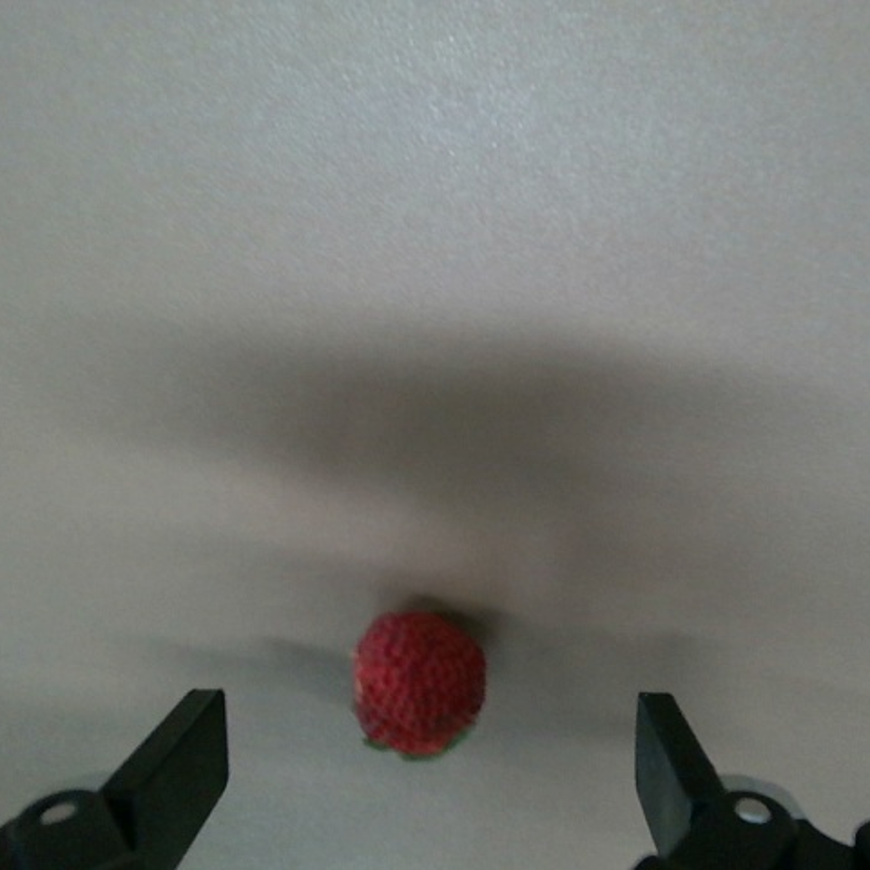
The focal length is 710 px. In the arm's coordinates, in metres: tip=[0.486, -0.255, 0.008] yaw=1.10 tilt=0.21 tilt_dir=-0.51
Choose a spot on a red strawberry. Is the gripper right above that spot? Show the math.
Red strawberry: pixel (421, 669)
Where the gripper would land: (432, 708)
Error right in the picture ≈ -0.001 m
Error up in the picture ≈ 0.014 m
Picture right, in the arm's axes = (cos(yaw), sin(yaw)) = (cos(1.10), sin(1.10)) = (0.454, 0.891)
Picture up, in the arm's axes = (-sin(yaw), cos(yaw)) = (-0.891, 0.454)
Move = error right · picture right + error up · picture up = -0.001 · (0.454, 0.891) + 0.014 · (-0.891, 0.454) = (-0.013, 0.005) m
New position = tip + move = (0.486, -0.255) + (-0.013, 0.005) = (0.473, -0.250) m
Distance to move = √((-0.013)² + 0.005²) = 0.014 m
Lined up (within 0.02 m)? 0.014 < 0.02, so yes
